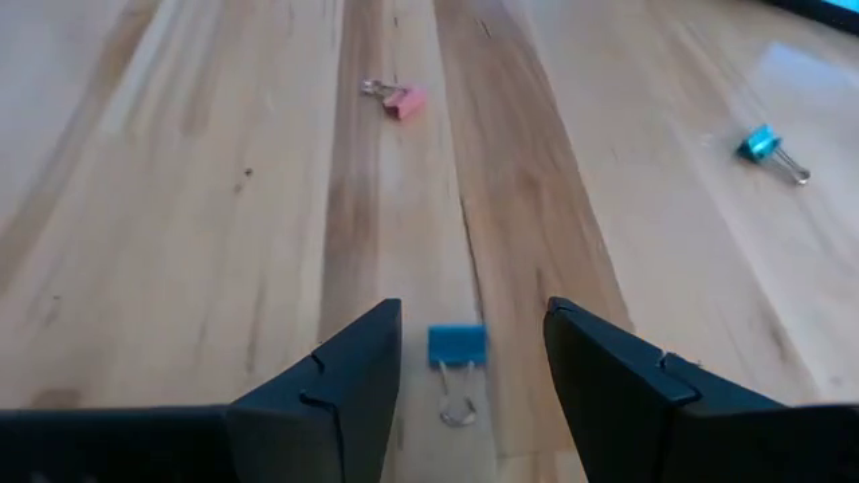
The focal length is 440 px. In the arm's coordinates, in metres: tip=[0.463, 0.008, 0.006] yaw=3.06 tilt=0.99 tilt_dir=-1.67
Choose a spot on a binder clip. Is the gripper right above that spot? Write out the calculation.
Binder clip: pixel (761, 152)
Going straight down, the gripper lands at: (476, 337)
Gap right in the image ≈ 0.107 m
Gap up in the image ≈ 0.070 m
Image right, in the arm's axes = (cos(yaw), sin(yaw)) = (cos(3.06), sin(3.06)) = (-0.997, 0.082)
Image up, in the arm's axes = (-sin(yaw), cos(yaw)) = (-0.082, -0.997)
Move = gap right × image right + gap up × image up = 0.107 × (-0.997, 0.082) + 0.070 × (-0.082, -0.997) = (-0.112, -0.061) m
Target = tip + move = (0.463, 0.008) + (-0.112, -0.061) = (0.351, -0.053) m
Length of the move = √((-0.112)² + (-0.061)²) = 0.128 m
Lined up (within 0.02 m)? 0.128 ≥ 0.02, so no
